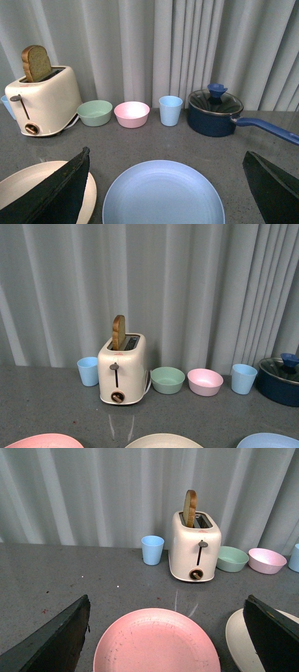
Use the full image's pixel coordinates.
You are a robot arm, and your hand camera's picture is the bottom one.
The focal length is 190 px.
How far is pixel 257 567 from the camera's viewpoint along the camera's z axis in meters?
0.64

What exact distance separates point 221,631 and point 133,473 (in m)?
0.55

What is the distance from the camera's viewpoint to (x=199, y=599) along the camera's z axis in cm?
51.5

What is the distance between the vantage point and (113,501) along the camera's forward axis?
2.257 ft

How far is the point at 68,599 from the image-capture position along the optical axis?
0.50 metres

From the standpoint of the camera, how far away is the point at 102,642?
1.215ft

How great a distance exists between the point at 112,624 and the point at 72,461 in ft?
1.81

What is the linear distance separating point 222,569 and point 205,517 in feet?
0.61

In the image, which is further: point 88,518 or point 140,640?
point 88,518

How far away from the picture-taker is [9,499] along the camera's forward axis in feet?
2.24

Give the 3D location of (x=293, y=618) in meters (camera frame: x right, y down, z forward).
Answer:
(0.335, 0.131, 0.430)

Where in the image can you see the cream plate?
(240, 641)

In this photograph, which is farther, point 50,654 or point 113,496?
point 113,496

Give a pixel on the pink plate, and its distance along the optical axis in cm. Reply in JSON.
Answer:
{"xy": [156, 641], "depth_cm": 40.1}

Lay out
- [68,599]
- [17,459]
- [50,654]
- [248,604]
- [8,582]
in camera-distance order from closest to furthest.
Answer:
1. [50,654]
2. [248,604]
3. [68,599]
4. [8,582]
5. [17,459]

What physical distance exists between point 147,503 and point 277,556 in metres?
0.52

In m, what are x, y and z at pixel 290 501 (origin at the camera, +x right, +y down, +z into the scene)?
(0.484, -0.211, 0.635)

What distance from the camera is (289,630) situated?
7.2cm

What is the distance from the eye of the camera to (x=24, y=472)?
0.64 meters
